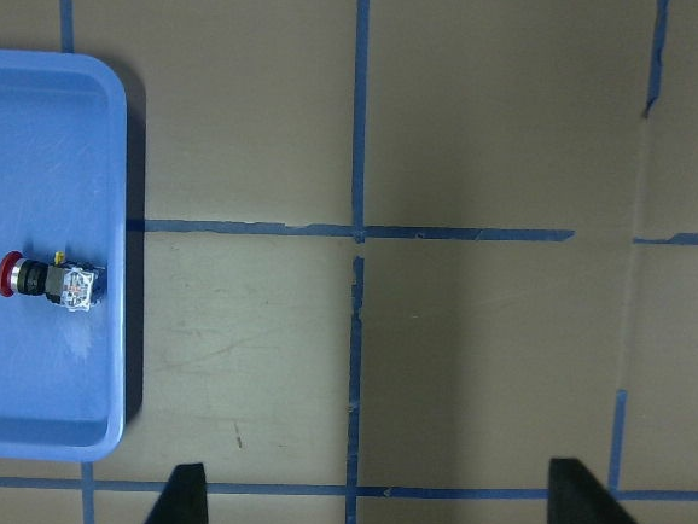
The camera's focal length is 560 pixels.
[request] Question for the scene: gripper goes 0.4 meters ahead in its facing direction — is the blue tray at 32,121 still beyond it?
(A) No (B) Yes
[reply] A
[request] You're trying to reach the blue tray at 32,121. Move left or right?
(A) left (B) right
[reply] A
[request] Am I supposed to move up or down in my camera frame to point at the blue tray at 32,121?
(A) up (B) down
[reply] A
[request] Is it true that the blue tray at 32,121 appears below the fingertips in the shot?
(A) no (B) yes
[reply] A
